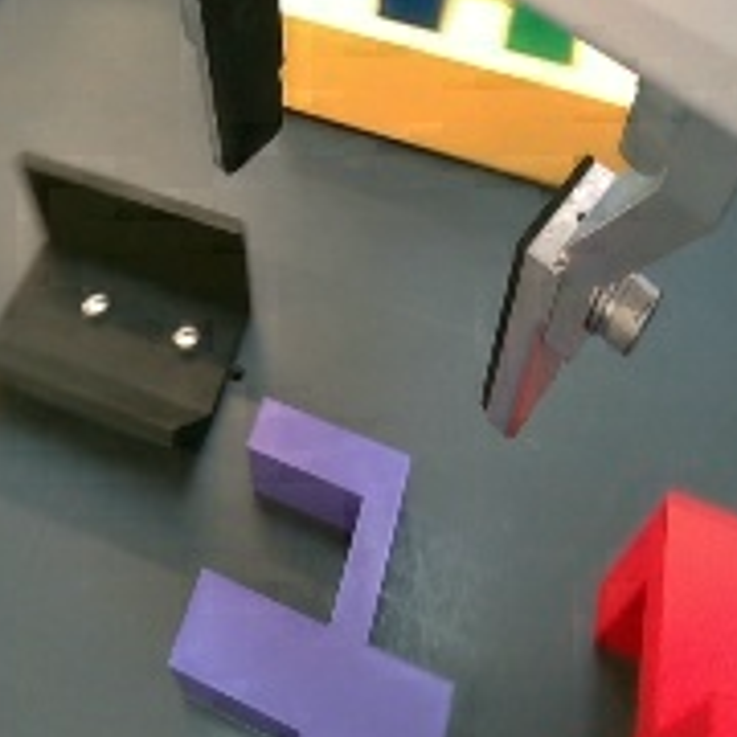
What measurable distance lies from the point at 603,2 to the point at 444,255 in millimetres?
294

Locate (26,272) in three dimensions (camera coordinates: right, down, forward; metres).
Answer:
(-0.181, -0.038, 0.328)

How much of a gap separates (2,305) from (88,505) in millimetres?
108

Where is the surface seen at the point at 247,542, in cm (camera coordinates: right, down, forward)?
(-5.4, 5.8, 28.0)

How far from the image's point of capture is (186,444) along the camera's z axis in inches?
11.76

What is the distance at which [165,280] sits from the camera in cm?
32.8

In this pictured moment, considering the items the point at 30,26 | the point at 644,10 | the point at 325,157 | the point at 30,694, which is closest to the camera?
the point at 644,10

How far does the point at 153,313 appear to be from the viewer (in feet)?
1.058

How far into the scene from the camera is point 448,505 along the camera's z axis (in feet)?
0.966

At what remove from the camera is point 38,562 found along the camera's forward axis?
0.880 feet

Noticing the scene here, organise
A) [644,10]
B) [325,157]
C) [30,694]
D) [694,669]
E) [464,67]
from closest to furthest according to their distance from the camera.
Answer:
[644,10]
[694,669]
[30,694]
[464,67]
[325,157]

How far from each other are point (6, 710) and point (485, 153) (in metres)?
0.322

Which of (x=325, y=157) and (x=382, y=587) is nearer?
(x=382, y=587)

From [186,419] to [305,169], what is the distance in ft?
0.504

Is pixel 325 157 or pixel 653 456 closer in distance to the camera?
pixel 653 456

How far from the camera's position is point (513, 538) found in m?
0.289

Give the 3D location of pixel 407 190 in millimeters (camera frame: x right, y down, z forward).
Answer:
(22, -79, 381)

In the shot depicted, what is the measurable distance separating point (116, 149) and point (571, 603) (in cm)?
31.5

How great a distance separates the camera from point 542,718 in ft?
0.842

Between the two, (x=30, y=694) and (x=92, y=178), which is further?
(x=92, y=178)

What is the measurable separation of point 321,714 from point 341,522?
72 mm

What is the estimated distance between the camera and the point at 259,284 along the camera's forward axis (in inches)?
13.51

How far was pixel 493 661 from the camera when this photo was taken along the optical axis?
0.265 meters
